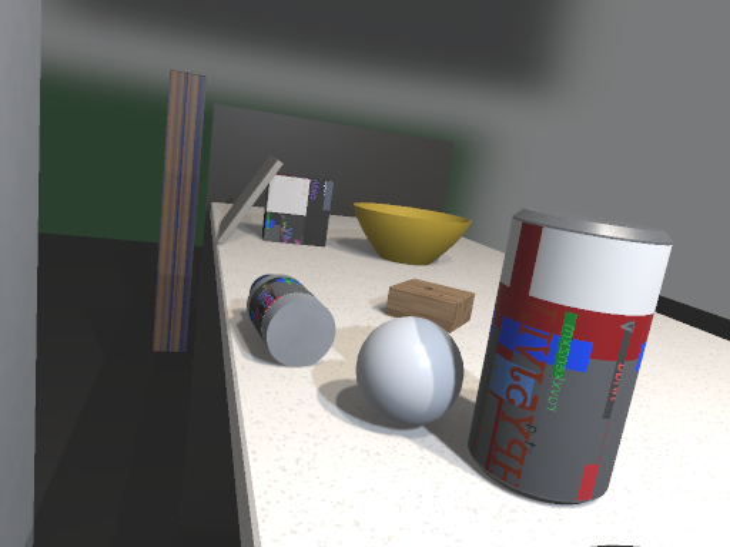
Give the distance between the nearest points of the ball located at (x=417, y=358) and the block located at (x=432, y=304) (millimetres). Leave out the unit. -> 149
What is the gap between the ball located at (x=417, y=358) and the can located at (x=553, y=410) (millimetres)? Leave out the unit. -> 9
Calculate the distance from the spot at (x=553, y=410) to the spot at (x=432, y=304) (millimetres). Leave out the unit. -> 243
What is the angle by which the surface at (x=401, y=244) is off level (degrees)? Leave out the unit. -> 53
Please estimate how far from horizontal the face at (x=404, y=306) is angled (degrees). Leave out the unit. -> 90
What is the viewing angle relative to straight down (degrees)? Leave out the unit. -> 78
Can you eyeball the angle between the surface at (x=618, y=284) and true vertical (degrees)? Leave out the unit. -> 0
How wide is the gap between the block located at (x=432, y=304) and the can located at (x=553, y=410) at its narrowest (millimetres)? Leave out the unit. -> 168
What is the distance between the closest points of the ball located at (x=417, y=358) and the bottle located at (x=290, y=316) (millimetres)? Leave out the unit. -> 46
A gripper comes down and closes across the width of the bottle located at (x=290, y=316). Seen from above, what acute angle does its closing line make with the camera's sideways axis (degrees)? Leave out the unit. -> 24
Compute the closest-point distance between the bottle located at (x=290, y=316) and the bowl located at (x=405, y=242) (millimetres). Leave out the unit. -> 297
